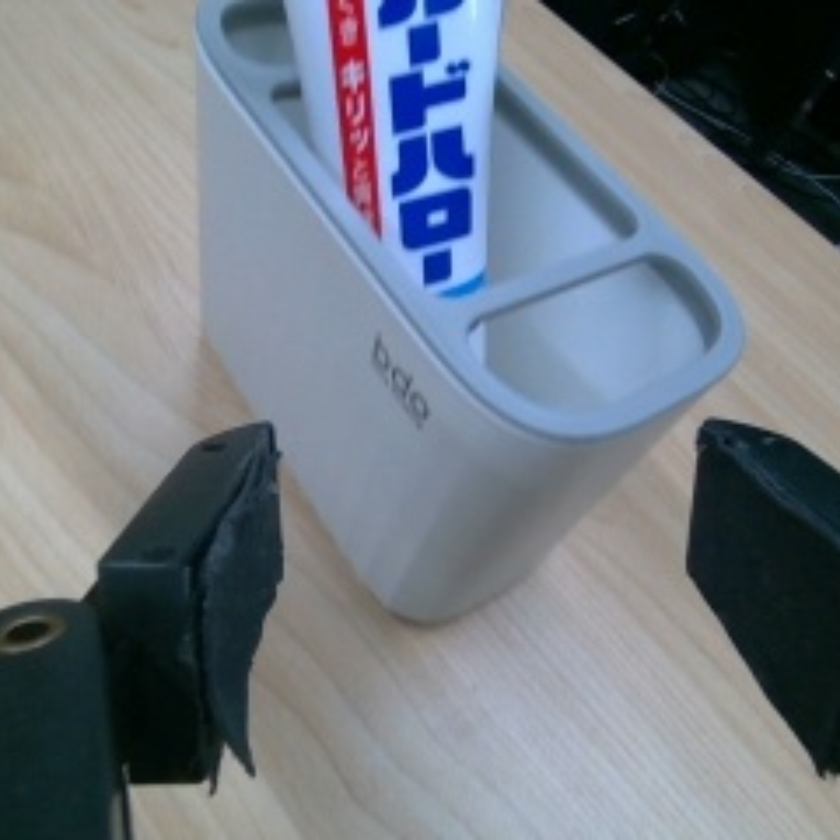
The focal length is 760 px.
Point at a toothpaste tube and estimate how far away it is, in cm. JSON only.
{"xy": [397, 57], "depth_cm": 15.9}
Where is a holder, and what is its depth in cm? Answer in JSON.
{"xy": [467, 411], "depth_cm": 14.6}
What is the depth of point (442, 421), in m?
0.15
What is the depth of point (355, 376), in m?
0.18
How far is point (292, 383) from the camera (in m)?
0.21
